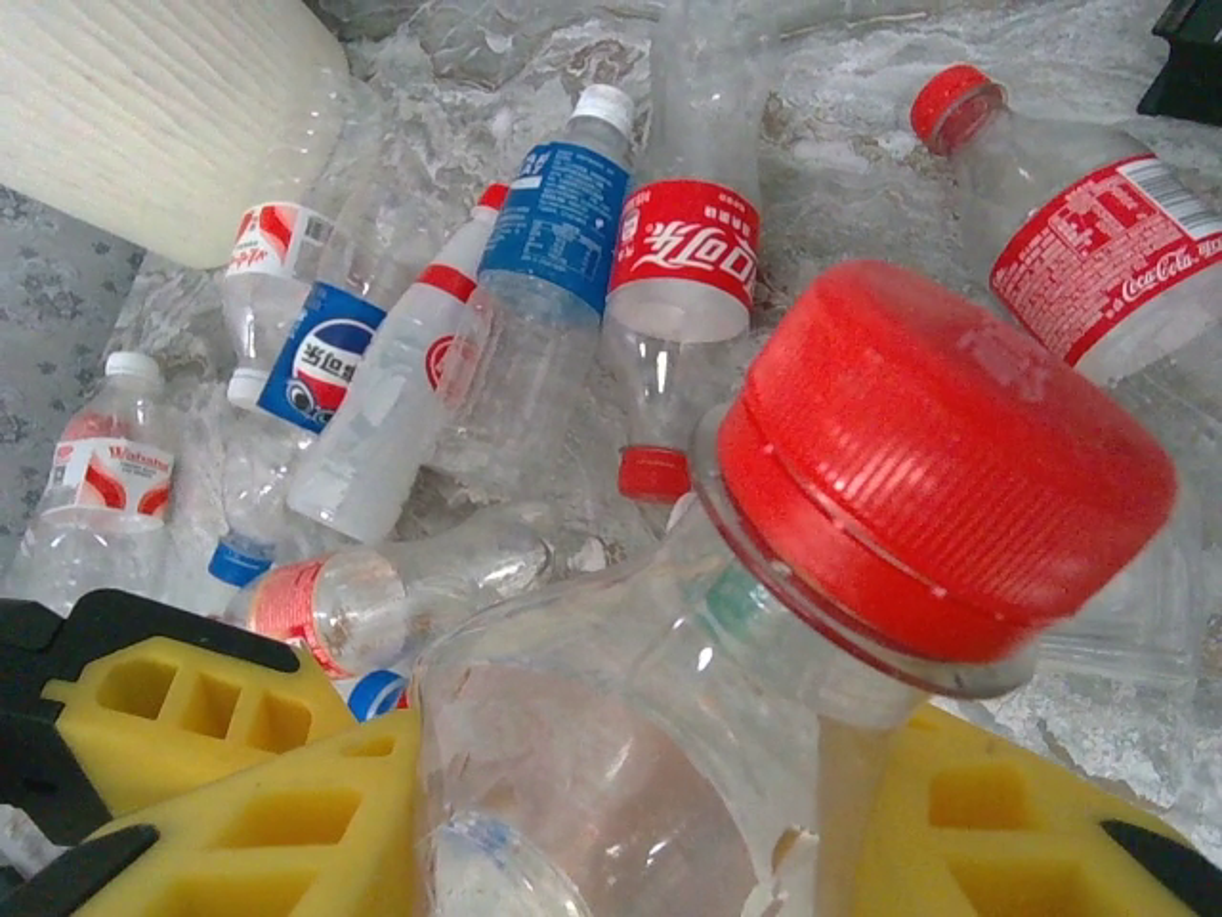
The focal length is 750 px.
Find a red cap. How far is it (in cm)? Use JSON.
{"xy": [936, 472], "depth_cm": 5.8}
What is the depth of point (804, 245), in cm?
34.1
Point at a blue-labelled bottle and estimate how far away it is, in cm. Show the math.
Location: (516, 373)
Edge pixels: (474, 486), (616, 91)
Size in pixels = √((616 − 474)² + (486 − 91)²) = 420 px
True size ≈ 20.8 cm
Distance from the camera = focal length × true size ÷ size in pixels = 750 × 20.8 ÷ 420 = 37.1 cm
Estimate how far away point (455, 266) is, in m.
0.39
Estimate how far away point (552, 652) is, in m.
0.07
